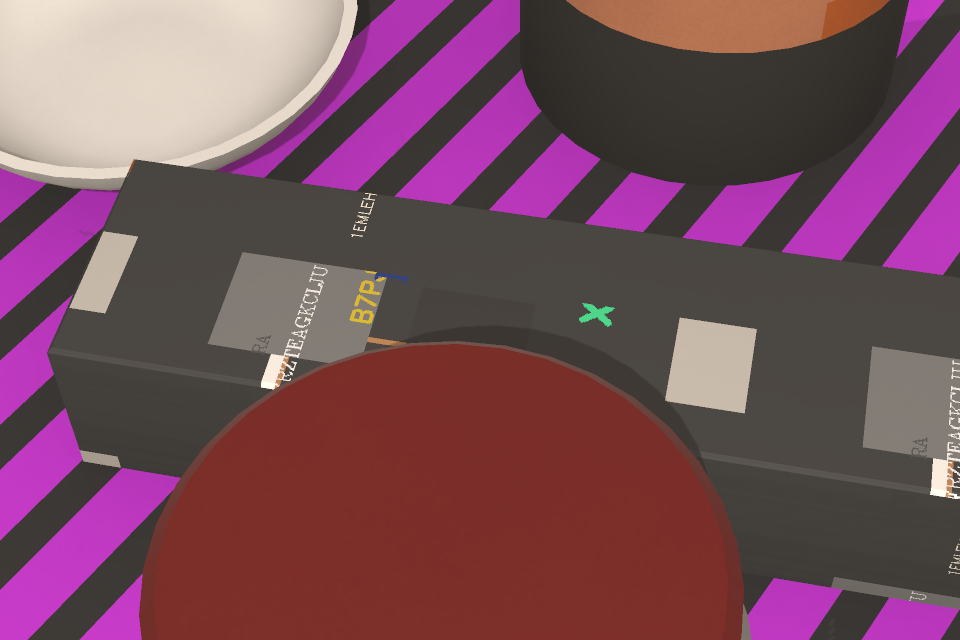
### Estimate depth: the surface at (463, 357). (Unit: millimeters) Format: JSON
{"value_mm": 228}

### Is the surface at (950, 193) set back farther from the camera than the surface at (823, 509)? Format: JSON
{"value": true}

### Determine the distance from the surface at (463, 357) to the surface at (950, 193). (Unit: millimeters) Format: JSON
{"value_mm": 203}

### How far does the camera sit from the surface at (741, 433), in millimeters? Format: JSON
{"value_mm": 314}

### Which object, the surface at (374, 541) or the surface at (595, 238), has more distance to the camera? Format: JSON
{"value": "surface at (595, 238)"}

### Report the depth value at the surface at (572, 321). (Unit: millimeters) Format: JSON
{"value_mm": 330}

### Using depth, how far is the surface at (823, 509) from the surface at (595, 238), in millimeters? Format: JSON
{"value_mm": 67}

